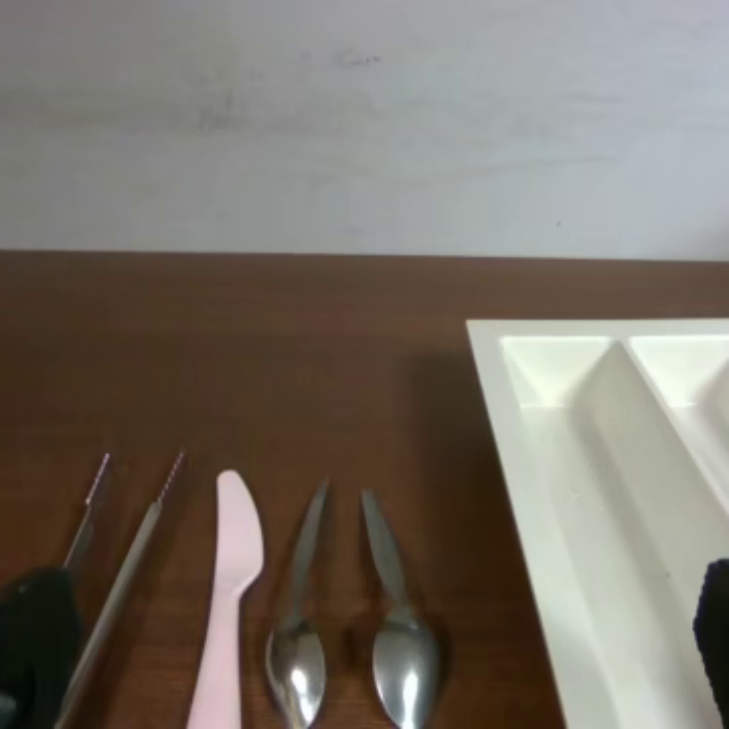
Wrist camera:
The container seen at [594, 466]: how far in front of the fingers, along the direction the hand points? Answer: Close to 9.4 in.
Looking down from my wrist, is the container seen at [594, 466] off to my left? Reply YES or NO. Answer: NO
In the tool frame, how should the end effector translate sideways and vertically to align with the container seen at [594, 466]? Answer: The gripper should go 4.5 in to the right and 5.6 in down.
